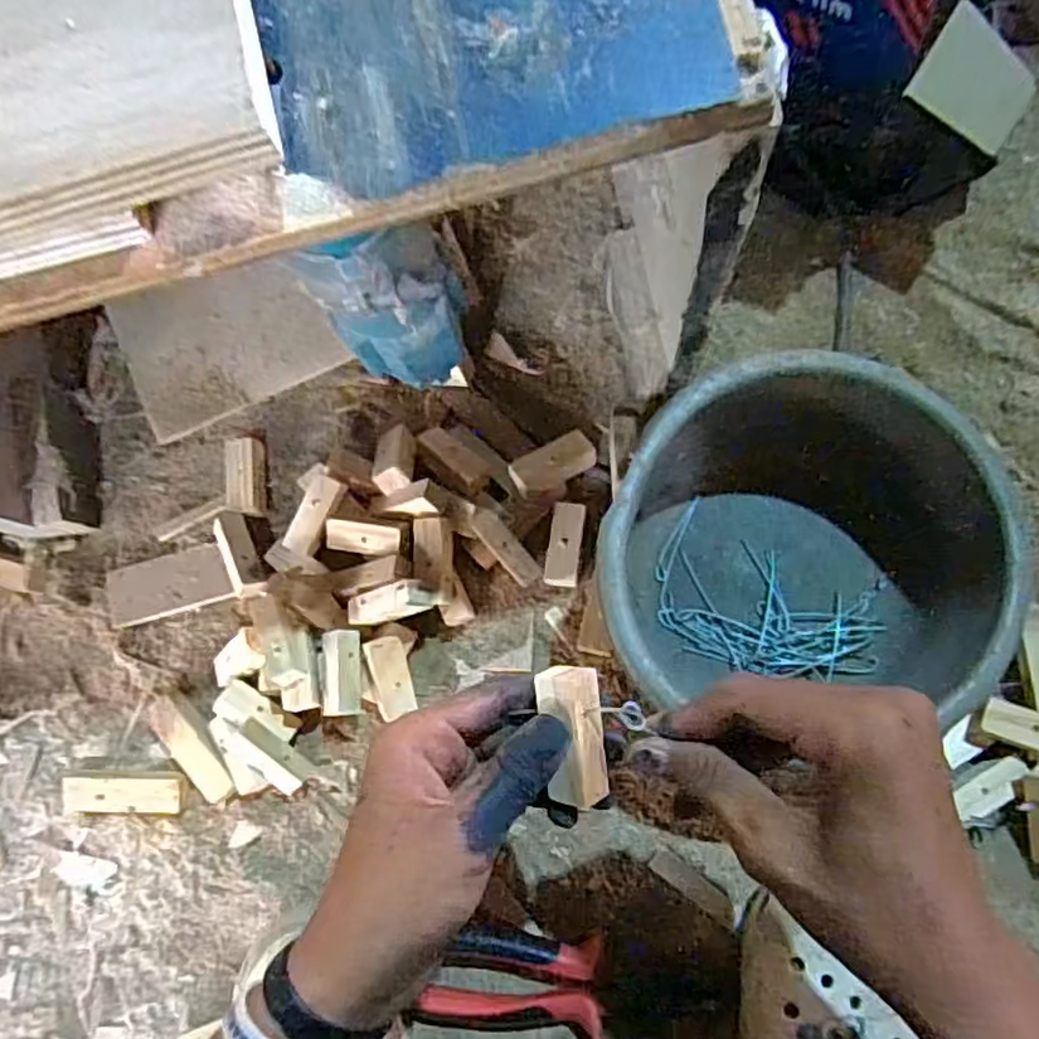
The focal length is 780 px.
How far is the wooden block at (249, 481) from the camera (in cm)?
52.3
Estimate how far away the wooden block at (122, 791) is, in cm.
50.3
